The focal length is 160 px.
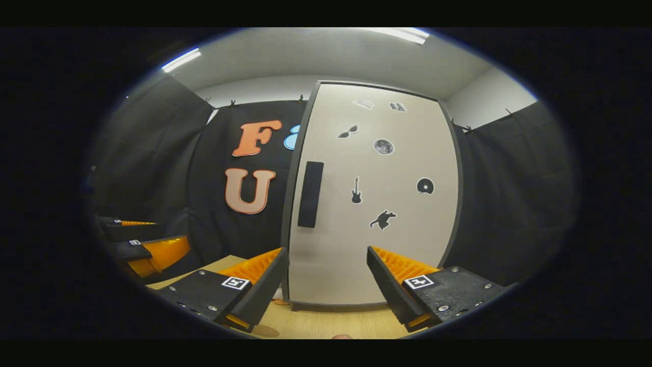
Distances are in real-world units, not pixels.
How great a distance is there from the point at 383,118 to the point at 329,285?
45.5 centimetres

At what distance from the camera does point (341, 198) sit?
0.298 m

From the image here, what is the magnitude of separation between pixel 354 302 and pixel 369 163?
372 millimetres

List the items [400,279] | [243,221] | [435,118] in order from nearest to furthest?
[400,279]
[435,118]
[243,221]

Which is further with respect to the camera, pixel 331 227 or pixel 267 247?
pixel 267 247

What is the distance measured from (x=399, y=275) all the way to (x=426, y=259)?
0.281 m

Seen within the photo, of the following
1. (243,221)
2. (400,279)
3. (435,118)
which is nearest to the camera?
(400,279)

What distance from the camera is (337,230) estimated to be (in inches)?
11.61

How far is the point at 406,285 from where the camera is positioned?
2.61 inches

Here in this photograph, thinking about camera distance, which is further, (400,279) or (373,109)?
(373,109)

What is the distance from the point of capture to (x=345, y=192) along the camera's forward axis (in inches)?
11.73

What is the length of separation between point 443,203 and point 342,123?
31.0 centimetres

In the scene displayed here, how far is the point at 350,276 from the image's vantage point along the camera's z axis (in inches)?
11.34

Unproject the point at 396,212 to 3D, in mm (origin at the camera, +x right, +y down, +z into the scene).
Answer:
(142, 38, 289)

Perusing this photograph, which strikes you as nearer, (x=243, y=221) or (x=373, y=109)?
(x=373, y=109)

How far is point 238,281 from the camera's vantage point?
0.227ft

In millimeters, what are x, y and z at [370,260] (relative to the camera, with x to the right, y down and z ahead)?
(44, 72, 135)

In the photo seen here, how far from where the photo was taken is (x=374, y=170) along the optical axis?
0.297 m

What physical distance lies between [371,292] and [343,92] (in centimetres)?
57.9

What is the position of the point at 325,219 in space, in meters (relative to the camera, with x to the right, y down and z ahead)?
(-0.001, 0.053, 0.297)

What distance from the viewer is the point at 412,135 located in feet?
0.956

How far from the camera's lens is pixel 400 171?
292 mm

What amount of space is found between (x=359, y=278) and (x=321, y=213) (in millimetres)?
185
